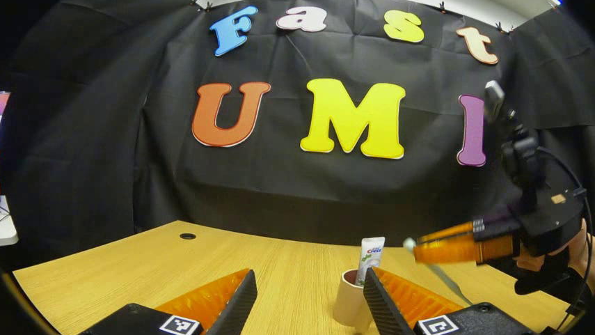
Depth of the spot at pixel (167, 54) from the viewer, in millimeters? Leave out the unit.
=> 758
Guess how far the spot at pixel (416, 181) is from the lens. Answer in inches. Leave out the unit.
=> 26.4
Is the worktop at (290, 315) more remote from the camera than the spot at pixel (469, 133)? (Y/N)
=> N
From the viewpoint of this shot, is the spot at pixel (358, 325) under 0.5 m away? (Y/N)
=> Y
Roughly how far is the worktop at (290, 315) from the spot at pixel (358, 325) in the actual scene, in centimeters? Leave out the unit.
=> 11.2
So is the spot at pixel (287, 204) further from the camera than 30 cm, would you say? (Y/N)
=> Y
